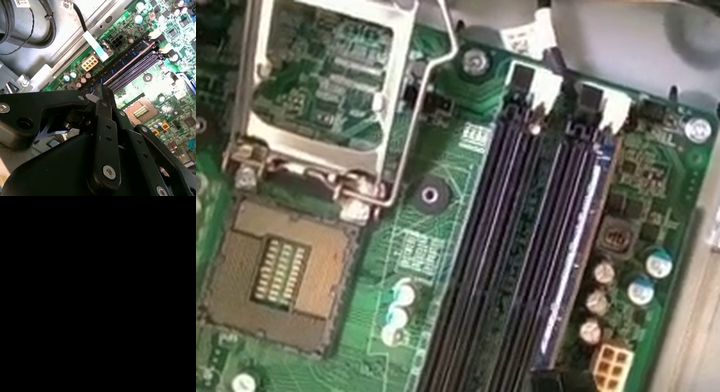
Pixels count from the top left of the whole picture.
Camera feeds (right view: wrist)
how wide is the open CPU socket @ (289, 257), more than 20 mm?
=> Yes
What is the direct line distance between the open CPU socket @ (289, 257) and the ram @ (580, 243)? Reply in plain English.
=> Straight-line distance, the open CPU socket @ (289, 257) to the ram @ (580, 243): 90 mm.
